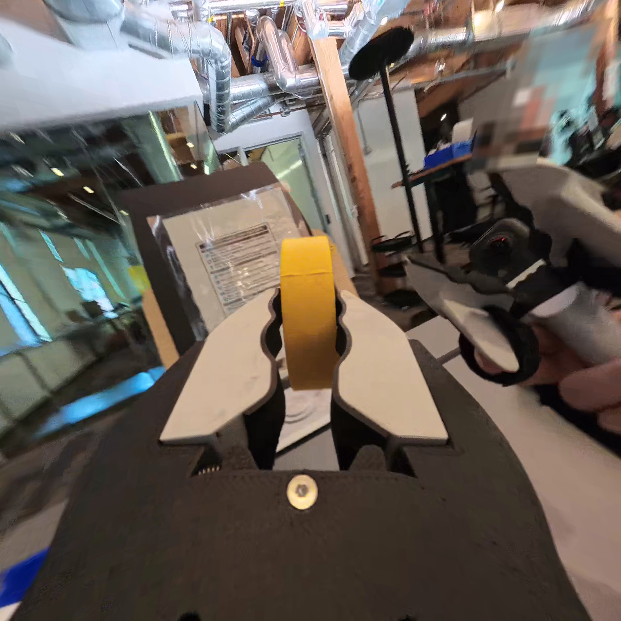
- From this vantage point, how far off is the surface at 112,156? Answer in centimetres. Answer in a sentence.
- From the lens, the surface at 112,156 is about 344.0 cm away.
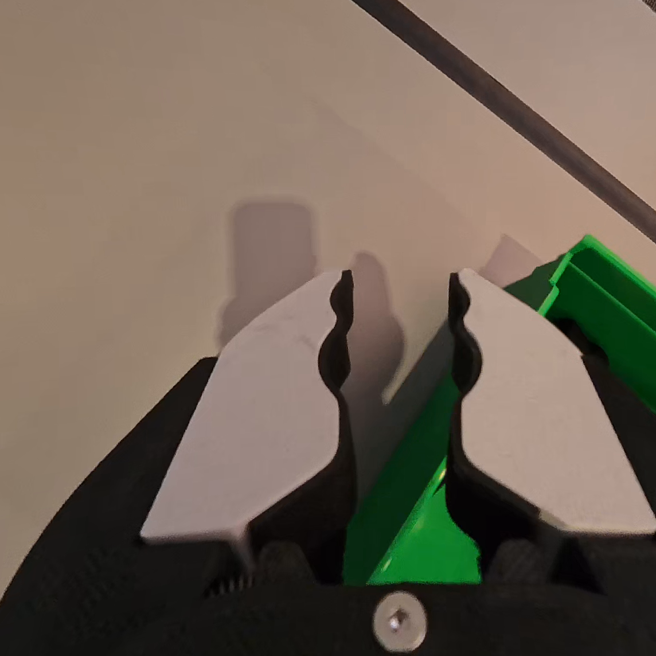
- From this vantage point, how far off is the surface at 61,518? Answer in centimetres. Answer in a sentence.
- From the lens, the surface at 61,518 is about 7.4 cm away.
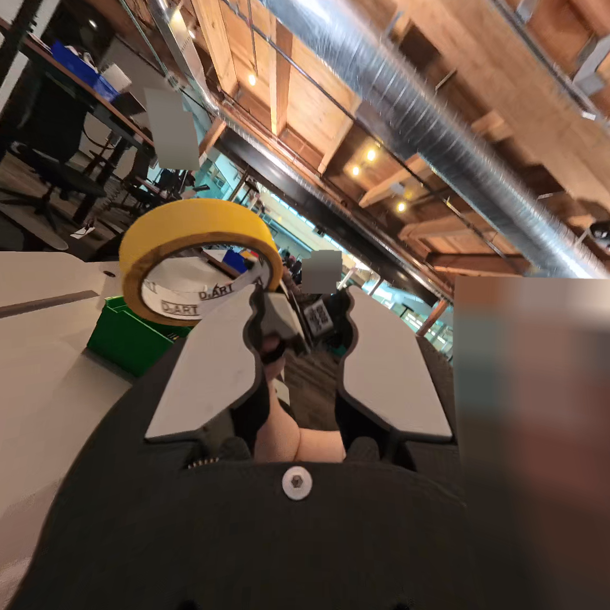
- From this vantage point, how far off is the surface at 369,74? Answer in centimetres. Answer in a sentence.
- From the lens, the surface at 369,74 is about 202.2 cm away.
